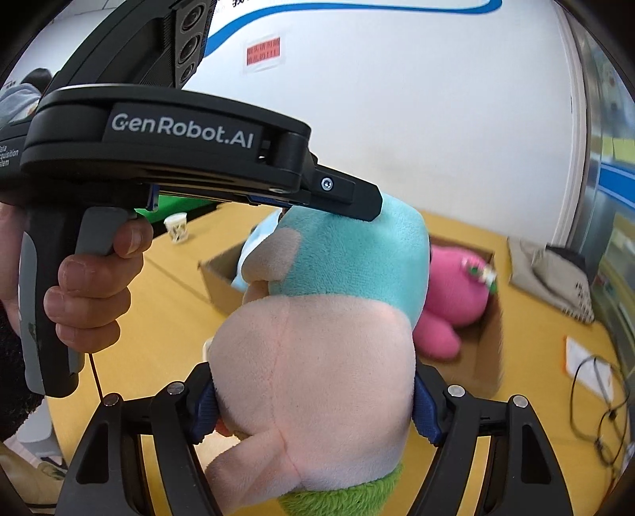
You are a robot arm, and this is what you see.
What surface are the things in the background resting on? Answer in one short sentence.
They are resting on a yellowish tabletop.
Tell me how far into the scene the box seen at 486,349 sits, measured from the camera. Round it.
27 cm
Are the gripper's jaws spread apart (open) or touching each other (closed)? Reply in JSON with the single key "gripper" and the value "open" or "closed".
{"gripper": "open"}
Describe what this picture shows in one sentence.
A plush toy with a light blue top sits between the black jaws of a gripper, with a hand holding a black GenRobot.AI device at the left and a cardboard box containing a pink plush toy behind it.
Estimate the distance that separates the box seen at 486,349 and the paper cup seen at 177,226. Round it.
77 cm
